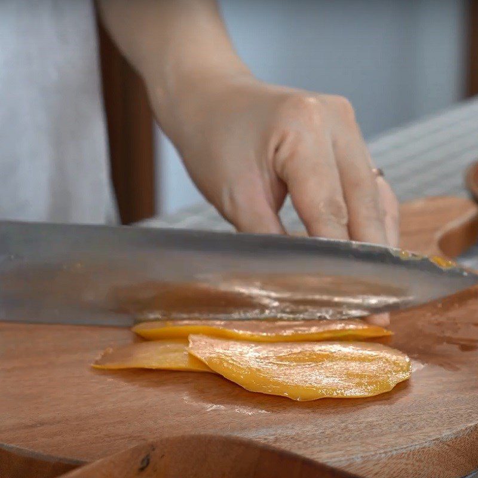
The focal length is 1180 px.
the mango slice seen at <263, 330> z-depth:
56.6 cm
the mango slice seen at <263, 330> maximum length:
12.3 cm
